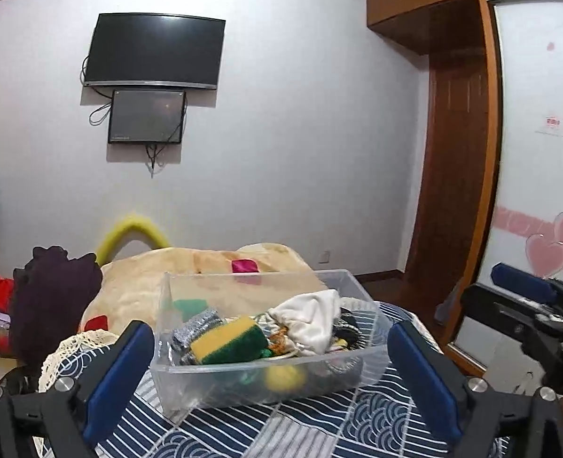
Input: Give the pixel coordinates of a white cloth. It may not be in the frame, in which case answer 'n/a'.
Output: 310,317
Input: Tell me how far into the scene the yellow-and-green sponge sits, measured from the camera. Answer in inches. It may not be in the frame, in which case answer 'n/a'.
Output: 9.3
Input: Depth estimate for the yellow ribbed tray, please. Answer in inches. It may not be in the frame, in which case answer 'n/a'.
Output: n/a
